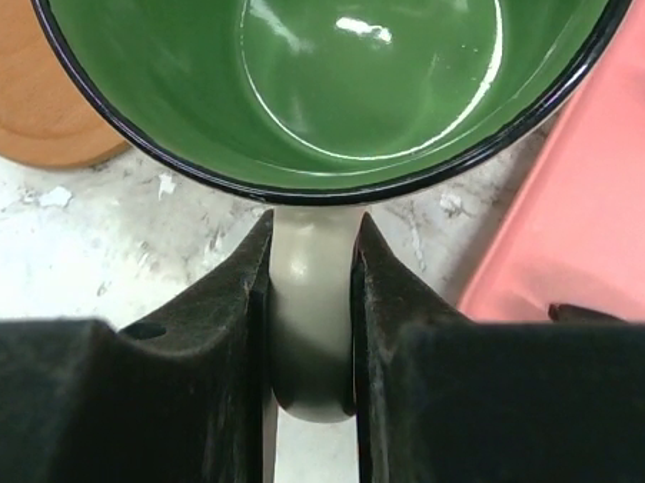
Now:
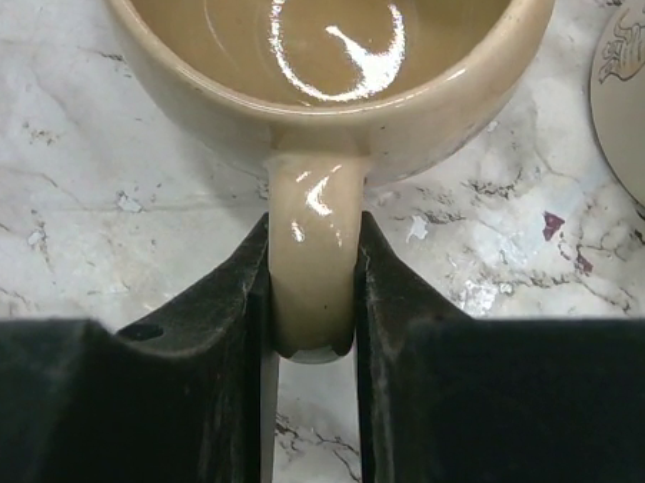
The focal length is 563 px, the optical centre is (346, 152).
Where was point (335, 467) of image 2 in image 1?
hidden
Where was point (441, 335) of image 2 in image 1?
on the gripper
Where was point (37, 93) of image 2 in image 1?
out of view
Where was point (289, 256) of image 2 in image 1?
moved
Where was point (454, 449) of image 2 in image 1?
on the gripper
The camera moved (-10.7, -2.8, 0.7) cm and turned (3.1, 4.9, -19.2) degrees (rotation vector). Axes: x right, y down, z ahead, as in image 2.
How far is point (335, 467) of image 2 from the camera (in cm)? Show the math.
In image 1: hidden, so can't triangulate
Depth ≈ 17.4 cm
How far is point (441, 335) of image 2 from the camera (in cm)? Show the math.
In image 1: it moves with the camera, so can't triangulate
Depth ≈ 3.3 cm
